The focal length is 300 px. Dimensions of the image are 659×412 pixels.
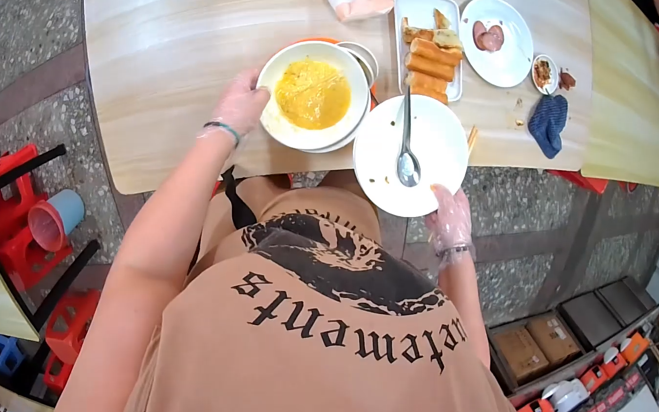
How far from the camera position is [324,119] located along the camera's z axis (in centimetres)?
48.9

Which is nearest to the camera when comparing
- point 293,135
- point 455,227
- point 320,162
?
point 455,227

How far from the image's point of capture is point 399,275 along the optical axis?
0.25 m

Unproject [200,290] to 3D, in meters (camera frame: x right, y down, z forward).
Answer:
(-0.091, 0.059, 0.192)

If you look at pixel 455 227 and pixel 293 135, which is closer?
pixel 455 227

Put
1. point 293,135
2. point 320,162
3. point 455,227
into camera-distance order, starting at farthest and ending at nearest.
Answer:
point 320,162, point 293,135, point 455,227

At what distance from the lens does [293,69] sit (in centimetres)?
44.4

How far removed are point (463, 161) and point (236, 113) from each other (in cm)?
32.5

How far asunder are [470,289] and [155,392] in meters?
0.40

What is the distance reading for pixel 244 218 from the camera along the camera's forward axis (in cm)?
38.2

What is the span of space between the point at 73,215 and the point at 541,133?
1.90 meters

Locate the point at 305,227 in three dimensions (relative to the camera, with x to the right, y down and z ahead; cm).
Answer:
(-2.7, 2.4, 33.3)

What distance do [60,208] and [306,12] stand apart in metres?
1.47

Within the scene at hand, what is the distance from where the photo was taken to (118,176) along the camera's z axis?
0.49 m

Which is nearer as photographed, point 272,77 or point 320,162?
point 272,77

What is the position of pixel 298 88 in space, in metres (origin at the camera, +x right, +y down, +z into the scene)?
(-0.046, -0.190, 0.457)

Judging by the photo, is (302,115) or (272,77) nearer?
(272,77)

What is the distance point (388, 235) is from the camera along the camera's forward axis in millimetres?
1516

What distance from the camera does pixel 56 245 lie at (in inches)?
38.50

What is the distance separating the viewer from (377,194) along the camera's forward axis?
0.43 m

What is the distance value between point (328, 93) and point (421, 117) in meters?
0.15

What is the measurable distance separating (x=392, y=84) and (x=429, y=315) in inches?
17.22

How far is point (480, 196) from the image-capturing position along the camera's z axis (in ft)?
4.86
